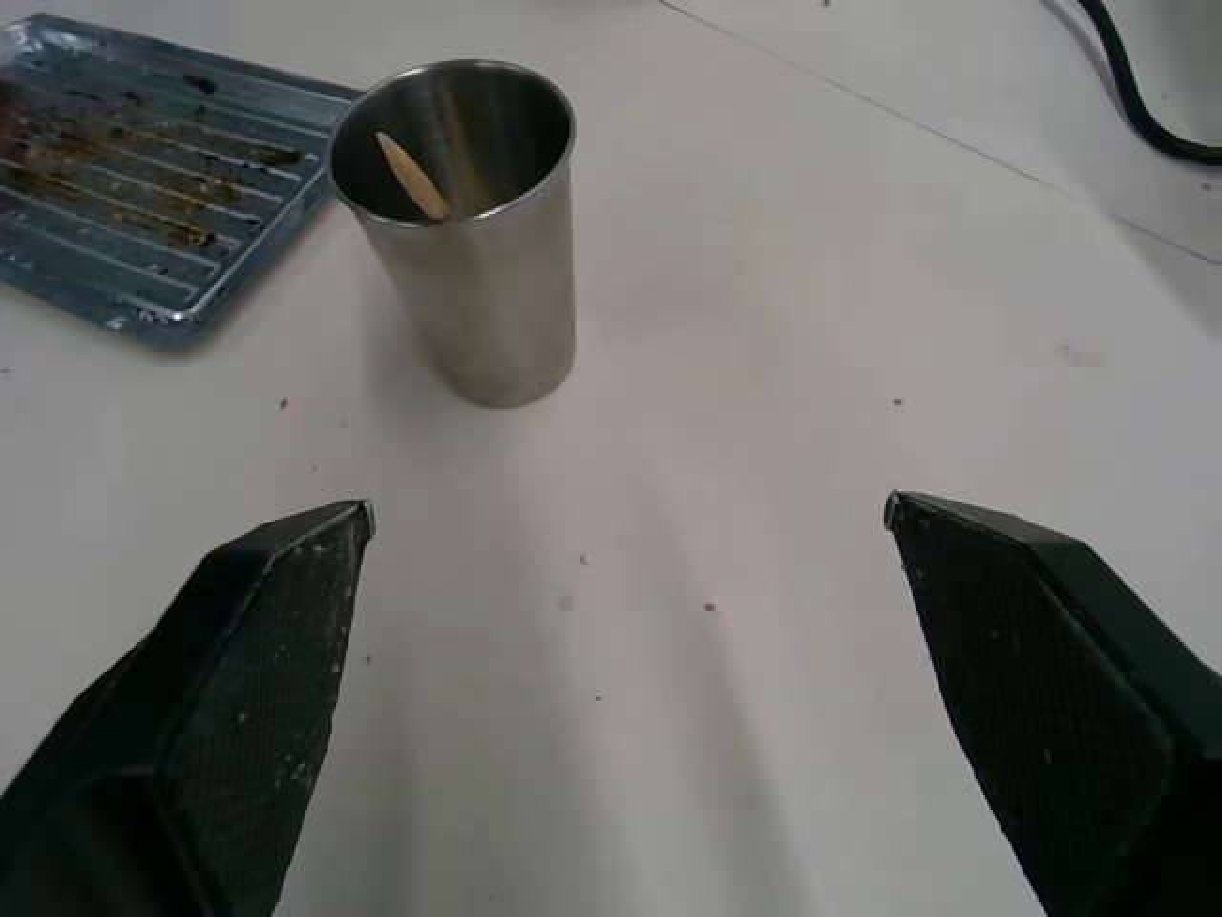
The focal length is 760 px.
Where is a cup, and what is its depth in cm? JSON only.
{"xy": [470, 228], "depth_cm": 19.1}
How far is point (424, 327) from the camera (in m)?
0.237
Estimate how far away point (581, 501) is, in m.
0.241
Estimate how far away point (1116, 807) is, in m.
0.061
